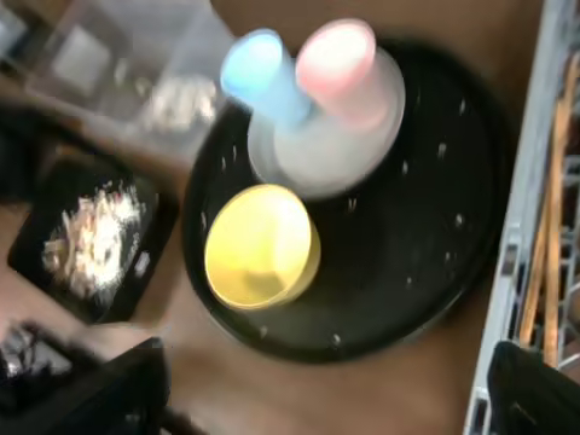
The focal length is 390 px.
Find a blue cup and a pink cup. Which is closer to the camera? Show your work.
Blue cup: pixel (257, 67), depth ≈ 41.4 cm
Pink cup: pixel (341, 80), depth ≈ 34.3 cm
Compare the depths: 34.3 < 41.4
Closer to the camera: pink cup
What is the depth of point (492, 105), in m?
0.344
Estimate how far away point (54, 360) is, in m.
0.475
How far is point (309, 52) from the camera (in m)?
0.369
